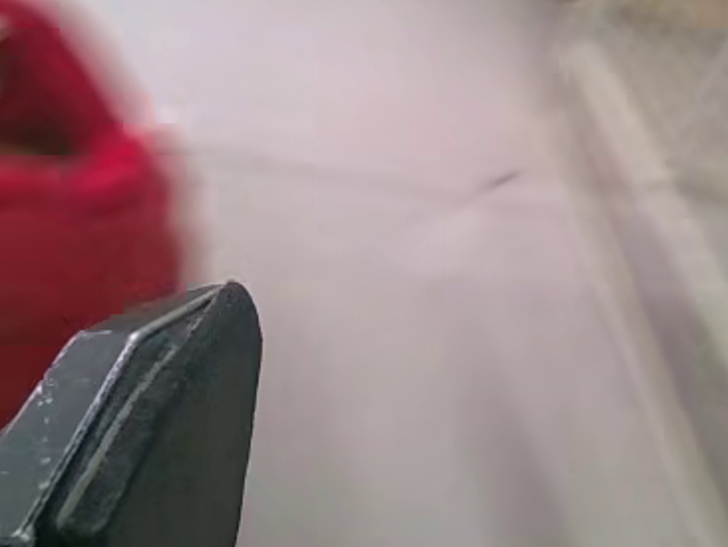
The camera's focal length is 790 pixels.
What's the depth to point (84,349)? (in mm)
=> 74mm, roughly.
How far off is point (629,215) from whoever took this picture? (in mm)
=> I'd estimate 284mm.
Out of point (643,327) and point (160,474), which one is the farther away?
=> Point (643,327) lies farther out.
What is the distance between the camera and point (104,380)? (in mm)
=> Somewhere near 70mm.
